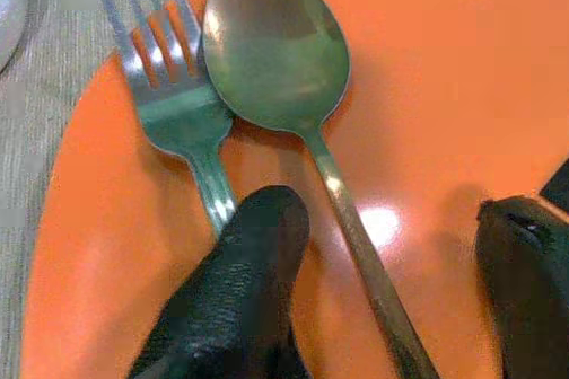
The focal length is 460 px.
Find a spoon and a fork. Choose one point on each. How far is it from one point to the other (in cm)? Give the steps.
Spoon: at (276, 49), depth ≈ 12.1 cm
Fork: at (185, 119), depth ≈ 11.8 cm
Offset across the image ≈ 3.0 cm
Depth offset = 12.1 - 11.8 = 0.3 cm
Distance = √(offset across the image² + depth offset²) = √(3.0² + 0.3²) = 3.0 cm
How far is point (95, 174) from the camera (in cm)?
11.6
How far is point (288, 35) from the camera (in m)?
0.122
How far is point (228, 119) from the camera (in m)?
0.119
